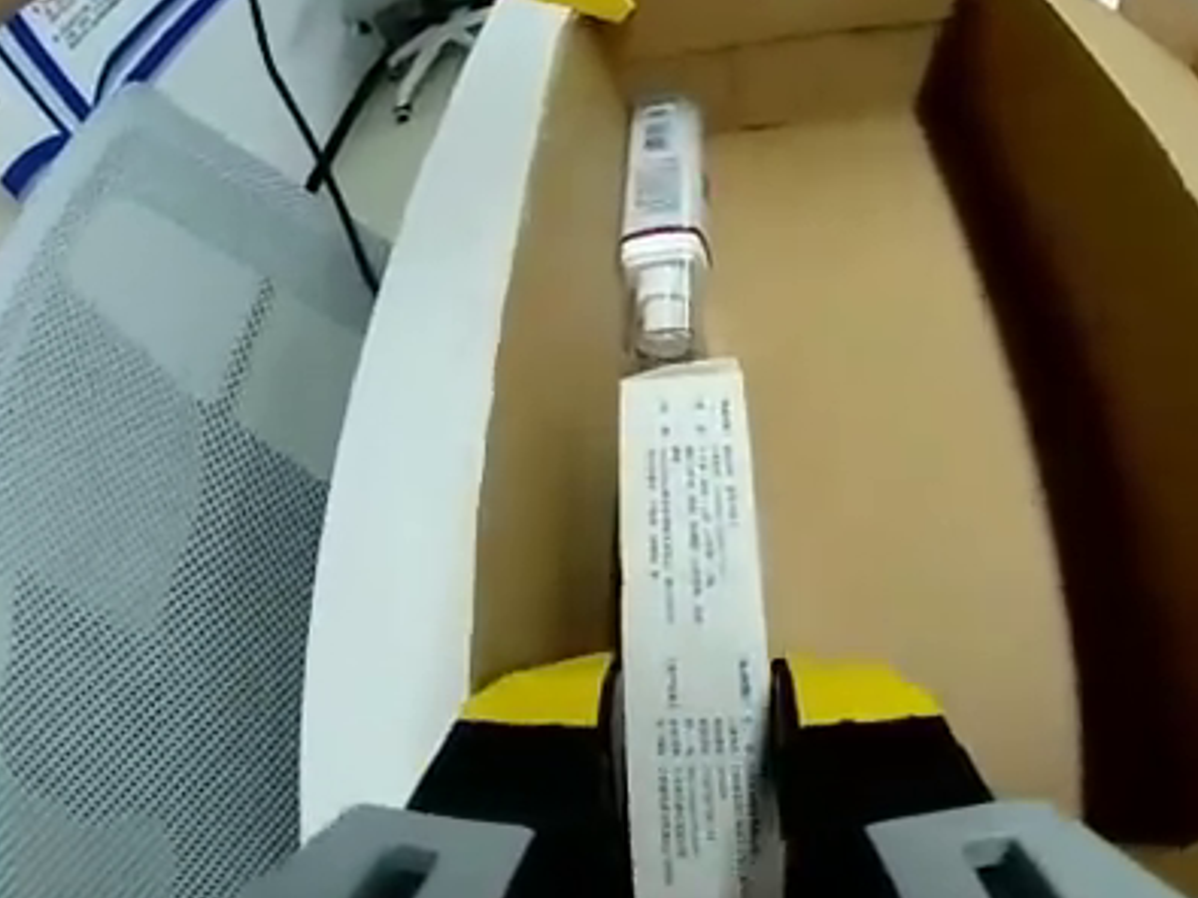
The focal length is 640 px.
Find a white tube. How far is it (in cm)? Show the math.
Pixel: (665, 241)
Edge pixels: (623, 229), (702, 229)
Span in pixels = 702 - 623 = 79 px
Actual span ~ 2.7 cm
Depth = focal length * actual span / span in pixels = 640 * 2.7 / 79 = 21.9 cm
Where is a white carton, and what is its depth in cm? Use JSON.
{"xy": [705, 847], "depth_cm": 8.9}
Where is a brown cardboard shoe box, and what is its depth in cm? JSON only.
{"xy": [1123, 459], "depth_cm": 14.6}
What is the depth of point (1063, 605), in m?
0.149
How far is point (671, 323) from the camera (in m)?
0.196
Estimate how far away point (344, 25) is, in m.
1.661
